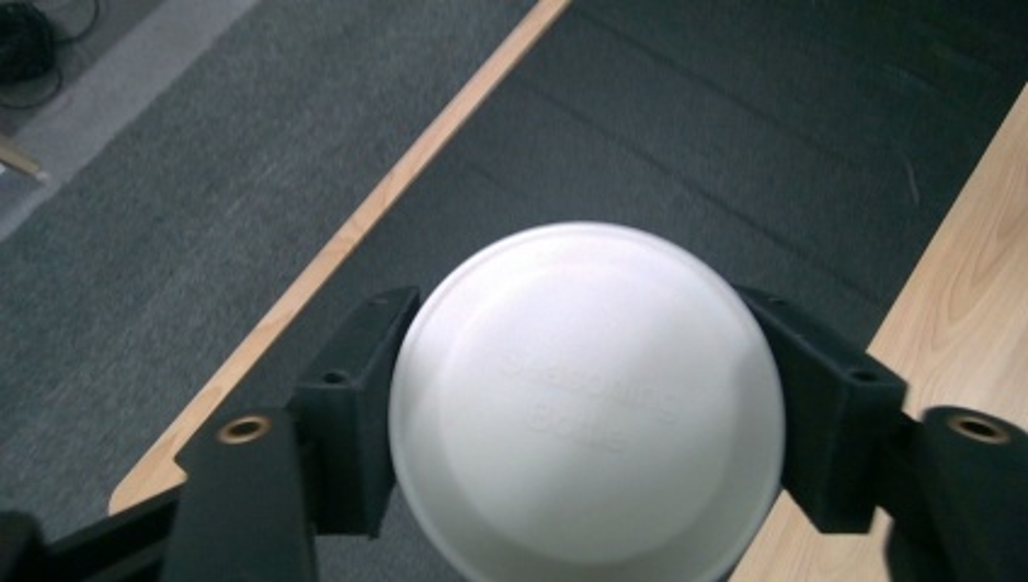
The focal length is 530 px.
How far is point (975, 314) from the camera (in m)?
0.444
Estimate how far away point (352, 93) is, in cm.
133.7
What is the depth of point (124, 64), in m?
1.421
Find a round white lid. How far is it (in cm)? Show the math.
Position in the image: (587, 418)
Edge pixels: (391, 402), (781, 402)
Apparent size = 781 - 391 = 390 px
True size ≈ 6.1 cm
Depth = focal length × true size / apparent size = 530 × 6.1 / 390 = 8.3 cm
